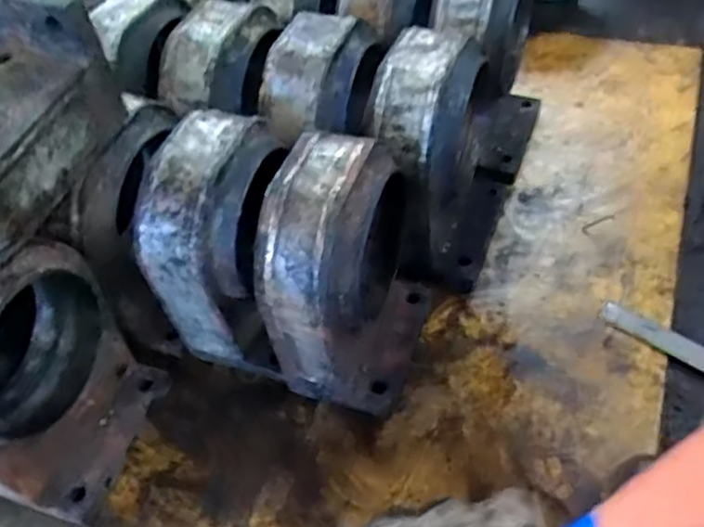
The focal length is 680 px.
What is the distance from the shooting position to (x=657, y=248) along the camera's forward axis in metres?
1.067

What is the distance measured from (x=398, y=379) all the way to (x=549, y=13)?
1.030 meters

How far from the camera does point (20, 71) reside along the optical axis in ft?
2.242

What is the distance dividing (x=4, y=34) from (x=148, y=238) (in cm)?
25.6

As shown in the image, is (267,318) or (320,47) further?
(320,47)

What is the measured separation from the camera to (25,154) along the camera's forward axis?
623mm

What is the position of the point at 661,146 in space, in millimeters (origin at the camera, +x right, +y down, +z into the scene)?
(578, -219, 1272)

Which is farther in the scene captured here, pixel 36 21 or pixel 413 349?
pixel 413 349

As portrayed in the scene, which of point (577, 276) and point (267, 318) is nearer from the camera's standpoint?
point (267, 318)

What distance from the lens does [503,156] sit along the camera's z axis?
119.6cm

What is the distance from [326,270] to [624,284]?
53.5cm

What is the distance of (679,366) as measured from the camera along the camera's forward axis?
2.981 feet

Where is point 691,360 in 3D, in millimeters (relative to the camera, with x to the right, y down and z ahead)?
(454, 130, 911)

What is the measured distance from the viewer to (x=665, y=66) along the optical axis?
58.57 inches

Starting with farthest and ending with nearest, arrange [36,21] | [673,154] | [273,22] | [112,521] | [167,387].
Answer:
[673,154], [273,22], [167,387], [112,521], [36,21]

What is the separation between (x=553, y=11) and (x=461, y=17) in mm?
647

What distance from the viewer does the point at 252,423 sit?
86.8cm

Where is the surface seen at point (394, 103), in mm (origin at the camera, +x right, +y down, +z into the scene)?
(51, -195, 828)

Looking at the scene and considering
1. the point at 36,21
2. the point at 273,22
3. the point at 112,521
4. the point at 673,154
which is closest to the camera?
the point at 36,21

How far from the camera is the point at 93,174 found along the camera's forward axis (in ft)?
2.501

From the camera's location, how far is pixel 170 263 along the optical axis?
2.422 feet

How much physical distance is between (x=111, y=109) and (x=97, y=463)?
1.368 ft

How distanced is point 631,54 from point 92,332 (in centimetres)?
131.9
